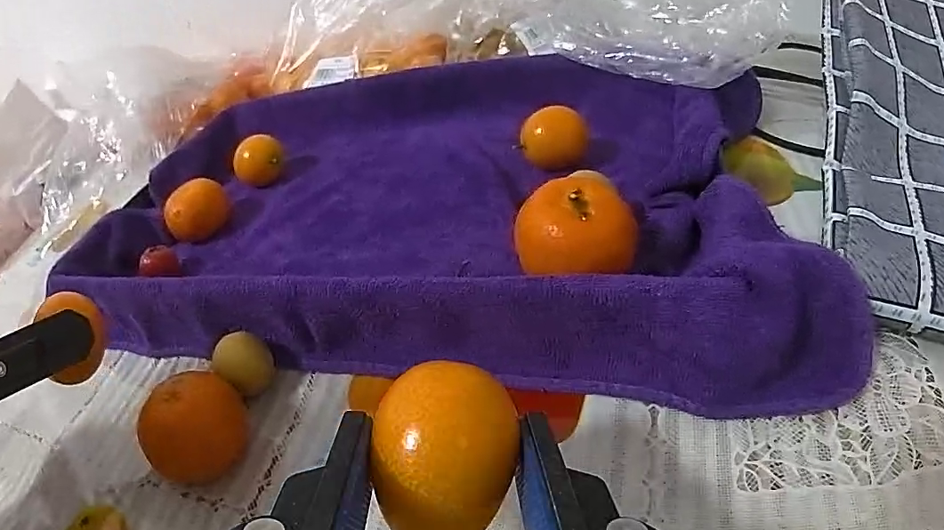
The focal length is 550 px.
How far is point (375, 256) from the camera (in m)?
0.244
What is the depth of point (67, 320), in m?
0.155
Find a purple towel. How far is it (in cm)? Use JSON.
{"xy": [377, 259], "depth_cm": 24.3}
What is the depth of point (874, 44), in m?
0.201
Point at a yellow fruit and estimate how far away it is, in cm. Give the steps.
Pixel: (446, 423)
Edges: (380, 507), (509, 397)
Span in the image = sqrt((509 - 380)^2 + (507 - 397)^2) = 170 px
Real span: about 3.5 cm
Distance = focal length * real span / span in the image = 550 * 3.5 / 170 = 11.3 cm
